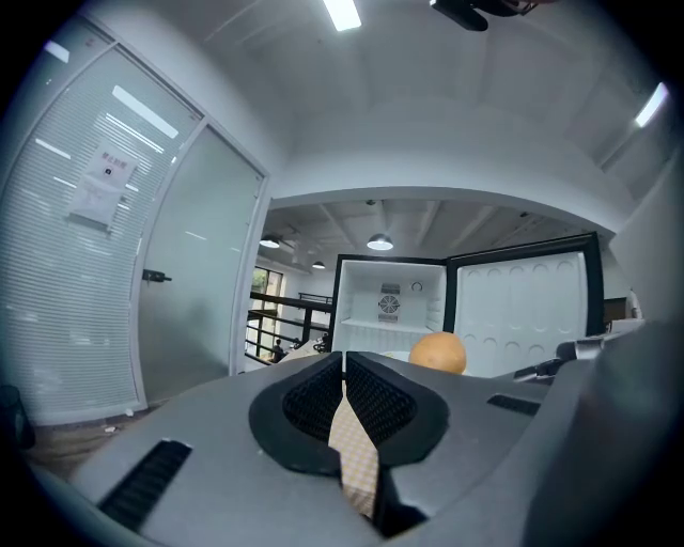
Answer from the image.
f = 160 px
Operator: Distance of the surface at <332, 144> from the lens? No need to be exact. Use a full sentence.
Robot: Looking through the camera, the surface at <332, 144> is about 6 feet away.
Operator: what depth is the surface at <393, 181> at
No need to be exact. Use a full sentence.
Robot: The distance between the camera and the surface at <393, 181> comes out to 5 feet.
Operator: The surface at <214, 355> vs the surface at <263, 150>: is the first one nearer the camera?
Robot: yes
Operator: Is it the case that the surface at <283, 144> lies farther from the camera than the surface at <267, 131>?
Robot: yes
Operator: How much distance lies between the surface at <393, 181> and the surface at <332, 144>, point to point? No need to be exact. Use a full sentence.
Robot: The direct distance between the surface at <393, 181> and the surface at <332, 144> works out to 3 feet.
